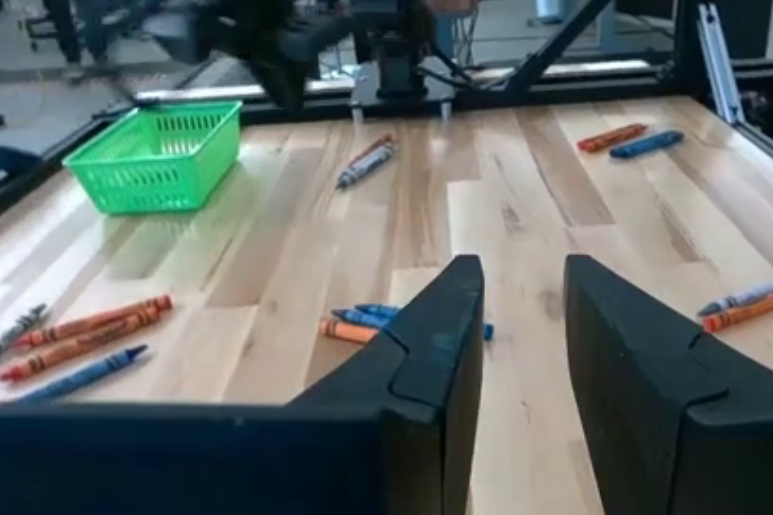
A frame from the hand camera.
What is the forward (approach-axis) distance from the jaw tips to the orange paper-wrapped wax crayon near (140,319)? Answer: 243 mm.
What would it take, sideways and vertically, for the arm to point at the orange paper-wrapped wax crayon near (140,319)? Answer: Left 228 mm, down 164 mm.
